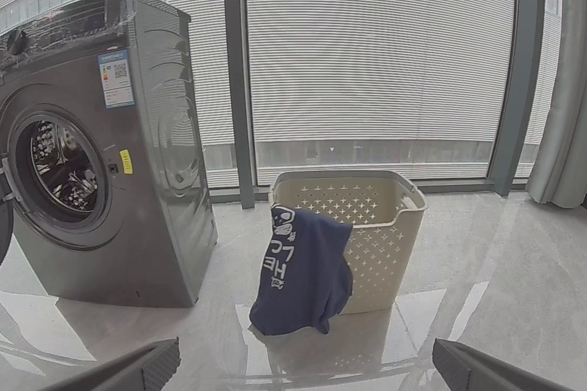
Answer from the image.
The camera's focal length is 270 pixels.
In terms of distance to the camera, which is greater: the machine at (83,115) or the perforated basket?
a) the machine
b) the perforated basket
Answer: b)
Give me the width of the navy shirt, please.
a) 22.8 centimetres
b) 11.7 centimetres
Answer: a)
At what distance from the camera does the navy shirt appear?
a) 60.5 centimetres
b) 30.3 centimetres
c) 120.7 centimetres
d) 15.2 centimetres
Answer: a)
